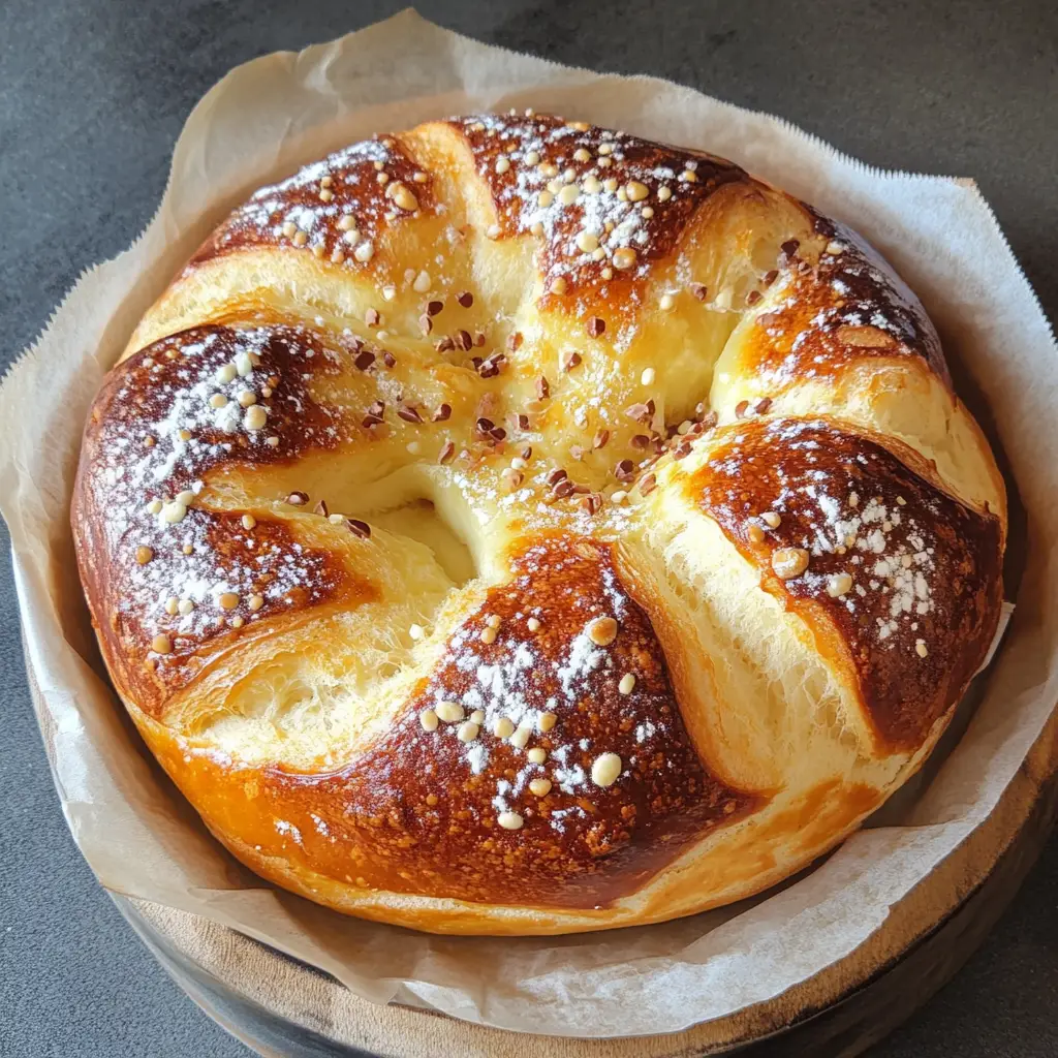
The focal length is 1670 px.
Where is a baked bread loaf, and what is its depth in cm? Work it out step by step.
Location: (535, 532)
Edge pixels: (72, 514), (999, 552)
Apparent span = √((999 - 72)² + (552 - 514)²) = 928 px
True span ≈ 22.5 cm
Distance from the camera = focal length · true span / apparent span = 1670 · 22.5 / 928 = 40.5 cm
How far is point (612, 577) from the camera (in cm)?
38.9
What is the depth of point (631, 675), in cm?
37.8
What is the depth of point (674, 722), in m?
0.38
